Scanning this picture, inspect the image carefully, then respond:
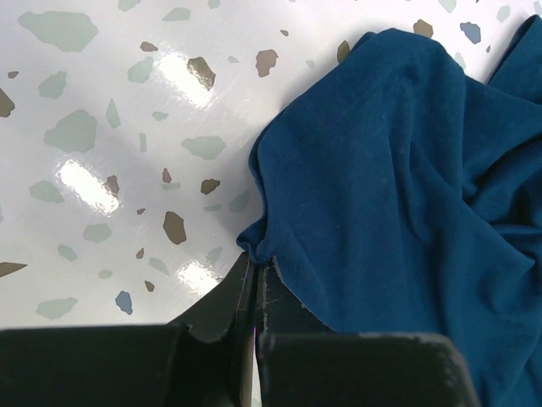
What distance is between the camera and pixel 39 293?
0.619 feet

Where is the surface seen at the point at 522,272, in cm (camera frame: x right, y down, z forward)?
(17.7, 4.8, 23.5)

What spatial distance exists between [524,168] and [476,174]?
30mm

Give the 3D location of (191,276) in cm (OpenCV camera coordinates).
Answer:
(-5.4, 4.5, 20.9)

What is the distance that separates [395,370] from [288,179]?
0.592 ft

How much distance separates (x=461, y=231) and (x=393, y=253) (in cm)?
4.9

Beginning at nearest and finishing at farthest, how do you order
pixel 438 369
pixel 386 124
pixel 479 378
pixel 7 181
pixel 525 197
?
pixel 438 369 → pixel 7 181 → pixel 386 124 → pixel 525 197 → pixel 479 378

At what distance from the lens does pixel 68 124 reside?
0.578 ft

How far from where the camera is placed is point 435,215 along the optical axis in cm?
22.8

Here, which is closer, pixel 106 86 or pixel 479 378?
pixel 106 86

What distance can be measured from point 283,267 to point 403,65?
0.14 m

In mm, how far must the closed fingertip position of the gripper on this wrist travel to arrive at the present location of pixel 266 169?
69

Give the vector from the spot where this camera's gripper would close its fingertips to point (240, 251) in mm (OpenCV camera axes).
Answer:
(-15, 5, 65)

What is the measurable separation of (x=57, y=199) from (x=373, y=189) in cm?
18.9

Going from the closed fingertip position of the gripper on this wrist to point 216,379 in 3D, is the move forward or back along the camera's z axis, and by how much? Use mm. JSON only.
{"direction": "back", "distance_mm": 97}

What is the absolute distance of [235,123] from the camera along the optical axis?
198 mm

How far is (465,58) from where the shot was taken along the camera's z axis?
0.23m

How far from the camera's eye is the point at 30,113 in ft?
0.56

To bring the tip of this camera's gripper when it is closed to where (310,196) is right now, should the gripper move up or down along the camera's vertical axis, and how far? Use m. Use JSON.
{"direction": "up", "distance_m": 0.031}

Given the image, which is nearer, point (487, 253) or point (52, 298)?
point (52, 298)

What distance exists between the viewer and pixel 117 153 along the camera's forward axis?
7.28 inches

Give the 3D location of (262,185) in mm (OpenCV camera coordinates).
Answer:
(-9, -13, 202)

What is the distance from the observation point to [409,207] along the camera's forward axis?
0.23m

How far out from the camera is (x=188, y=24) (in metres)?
0.18

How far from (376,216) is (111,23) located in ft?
0.63

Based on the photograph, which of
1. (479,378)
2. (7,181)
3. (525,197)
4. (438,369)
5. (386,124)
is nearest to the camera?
(438,369)

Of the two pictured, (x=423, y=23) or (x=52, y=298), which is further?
(x=423, y=23)
